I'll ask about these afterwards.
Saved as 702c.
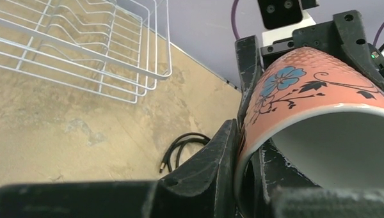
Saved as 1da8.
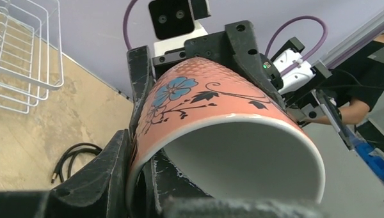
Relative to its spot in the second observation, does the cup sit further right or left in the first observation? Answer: right
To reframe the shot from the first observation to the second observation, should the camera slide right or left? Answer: right
